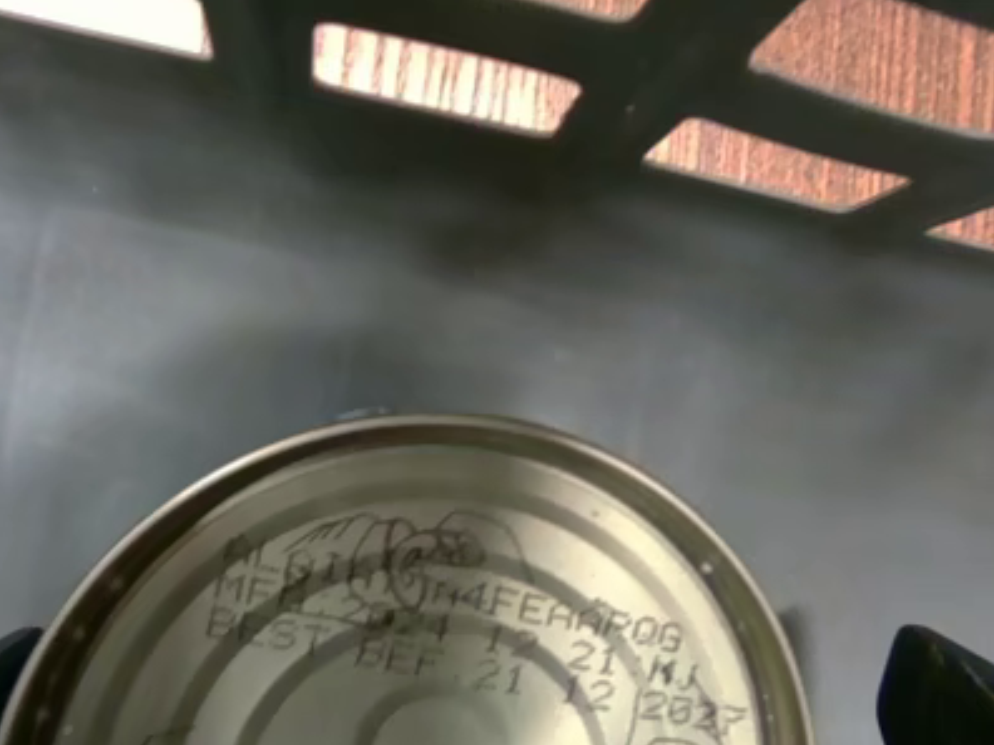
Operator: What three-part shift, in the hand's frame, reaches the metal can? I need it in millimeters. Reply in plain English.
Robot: Move 4 mm left, 16 mm up and 10 mm back.
